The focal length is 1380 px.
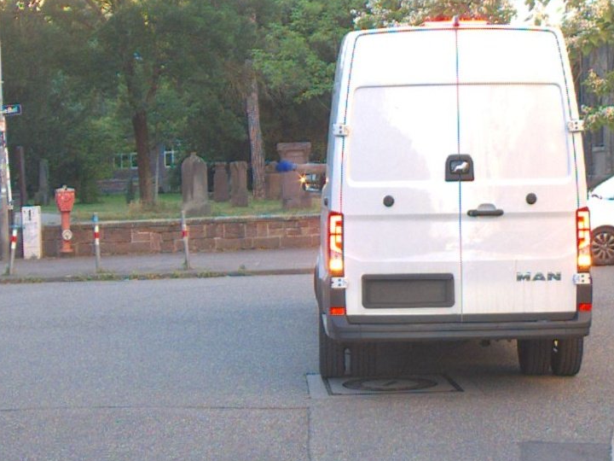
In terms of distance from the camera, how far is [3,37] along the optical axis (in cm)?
4171

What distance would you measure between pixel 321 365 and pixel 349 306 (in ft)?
5.59

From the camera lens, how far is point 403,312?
9.77 meters

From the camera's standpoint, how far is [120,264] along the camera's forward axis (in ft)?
79.5

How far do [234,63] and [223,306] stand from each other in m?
33.5

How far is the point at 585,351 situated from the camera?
10.6 meters

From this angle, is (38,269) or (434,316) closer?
(434,316)

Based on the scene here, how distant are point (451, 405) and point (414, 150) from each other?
172 cm

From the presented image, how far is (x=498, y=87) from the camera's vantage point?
9732mm

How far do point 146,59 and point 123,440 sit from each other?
32.9 meters

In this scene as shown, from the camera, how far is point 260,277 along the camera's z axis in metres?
21.3

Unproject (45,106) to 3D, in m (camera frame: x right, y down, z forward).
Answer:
(-13.32, -6.02, 70.20)

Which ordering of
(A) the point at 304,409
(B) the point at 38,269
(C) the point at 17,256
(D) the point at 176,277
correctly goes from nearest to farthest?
(A) the point at 304,409 < (D) the point at 176,277 < (B) the point at 38,269 < (C) the point at 17,256

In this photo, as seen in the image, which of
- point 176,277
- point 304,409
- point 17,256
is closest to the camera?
point 304,409

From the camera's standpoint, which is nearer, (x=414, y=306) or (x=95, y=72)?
(x=414, y=306)

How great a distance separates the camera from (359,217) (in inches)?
384

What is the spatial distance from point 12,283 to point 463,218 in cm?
1423

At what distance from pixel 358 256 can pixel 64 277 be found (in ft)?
46.0

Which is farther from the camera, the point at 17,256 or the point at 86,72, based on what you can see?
the point at 86,72

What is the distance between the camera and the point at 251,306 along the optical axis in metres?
16.5

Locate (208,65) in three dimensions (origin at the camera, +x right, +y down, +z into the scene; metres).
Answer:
(-3.02, -4.81, 41.99)

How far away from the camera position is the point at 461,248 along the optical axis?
31.9ft

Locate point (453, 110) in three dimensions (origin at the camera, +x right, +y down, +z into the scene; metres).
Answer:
(1.04, -0.81, 9.71)
